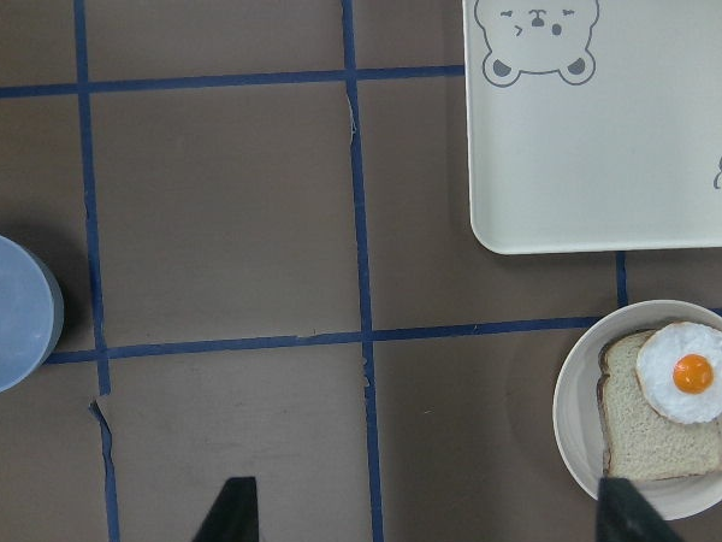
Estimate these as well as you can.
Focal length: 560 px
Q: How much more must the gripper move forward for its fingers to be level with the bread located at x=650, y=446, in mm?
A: 336 mm.
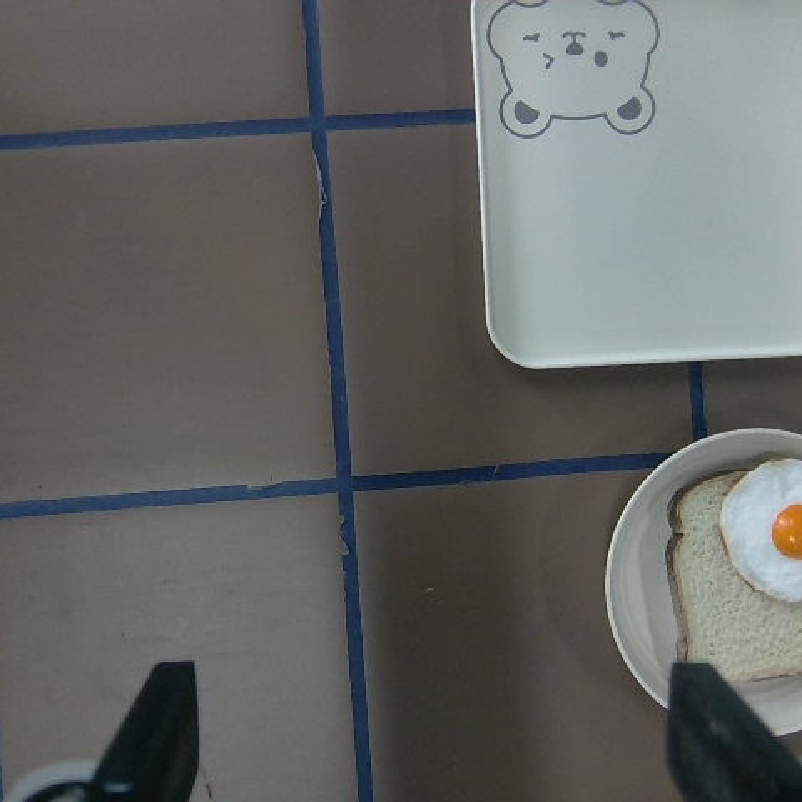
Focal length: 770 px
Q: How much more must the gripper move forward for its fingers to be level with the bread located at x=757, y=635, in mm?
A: 332 mm.
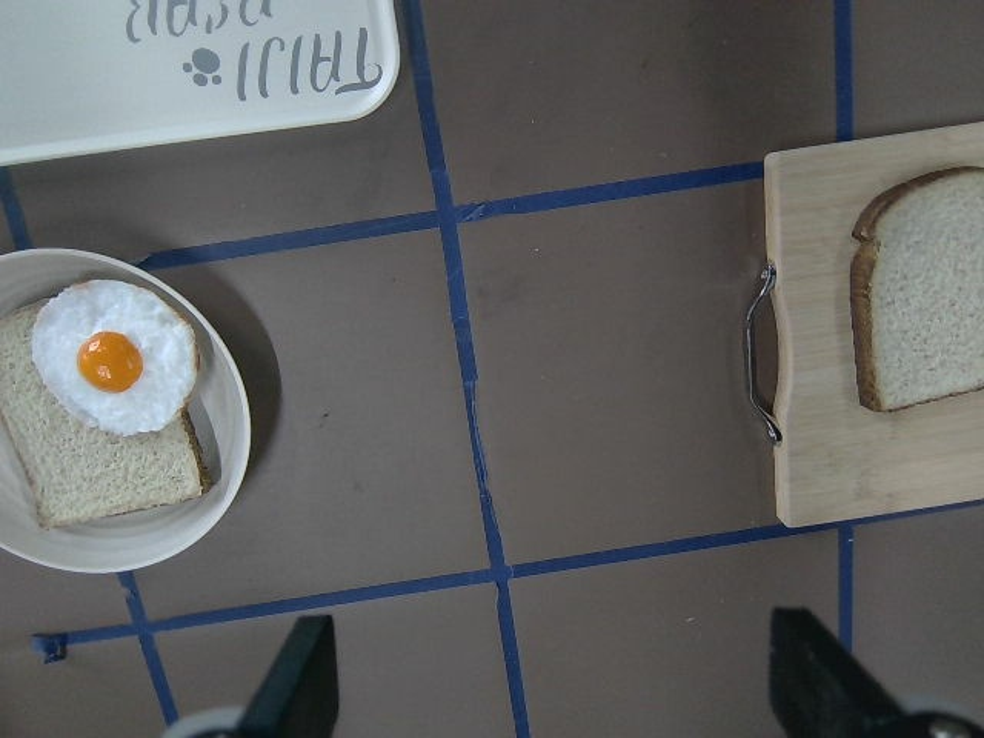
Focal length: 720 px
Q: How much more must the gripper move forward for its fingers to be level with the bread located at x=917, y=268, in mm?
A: 266 mm.
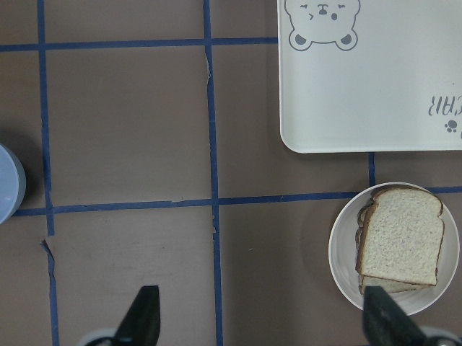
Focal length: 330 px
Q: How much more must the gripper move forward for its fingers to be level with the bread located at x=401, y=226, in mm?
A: 316 mm.
